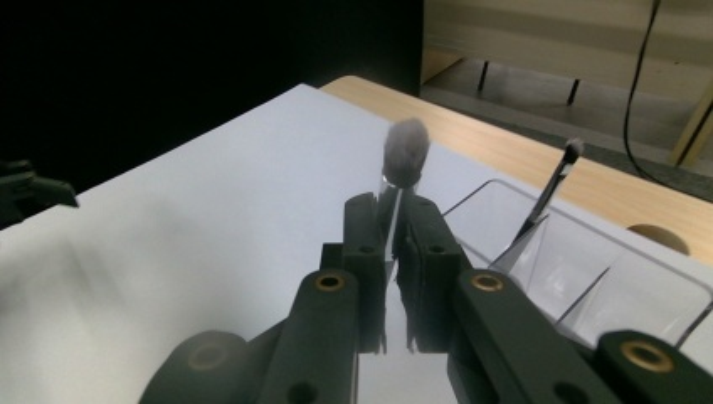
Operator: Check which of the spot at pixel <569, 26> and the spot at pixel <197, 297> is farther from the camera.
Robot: spot at pixel <569, 26>
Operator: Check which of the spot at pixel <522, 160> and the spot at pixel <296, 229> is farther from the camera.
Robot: spot at pixel <522, 160>
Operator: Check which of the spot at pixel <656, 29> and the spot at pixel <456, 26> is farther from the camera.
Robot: spot at pixel <456, 26>
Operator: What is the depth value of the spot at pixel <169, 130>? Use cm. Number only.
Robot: 92.1
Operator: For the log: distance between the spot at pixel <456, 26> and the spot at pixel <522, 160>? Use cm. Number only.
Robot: 134.0
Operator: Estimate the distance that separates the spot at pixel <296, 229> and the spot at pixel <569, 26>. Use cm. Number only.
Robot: 134.3
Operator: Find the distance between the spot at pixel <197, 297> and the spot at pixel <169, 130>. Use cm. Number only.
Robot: 71.7
